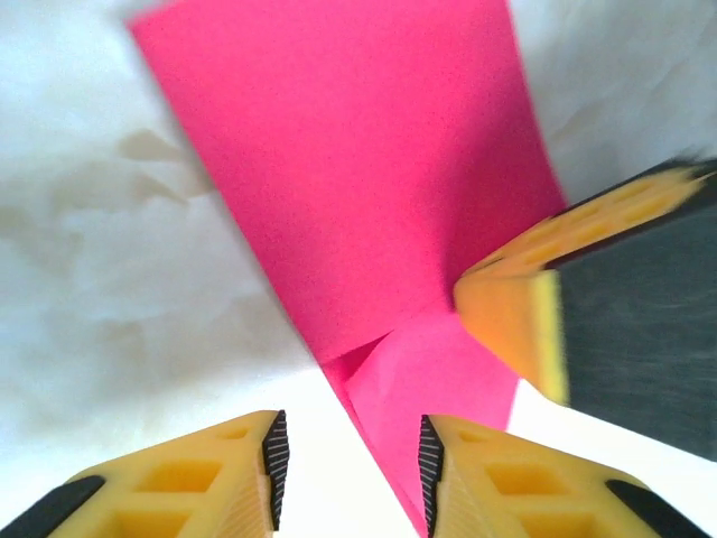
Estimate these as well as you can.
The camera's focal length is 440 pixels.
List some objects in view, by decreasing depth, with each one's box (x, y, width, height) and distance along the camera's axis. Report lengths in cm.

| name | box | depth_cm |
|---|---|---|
| pink paper | [346, 309, 172, 227] | 13.8 |
| pink paper | [132, 0, 429, 363] | 12.4 |

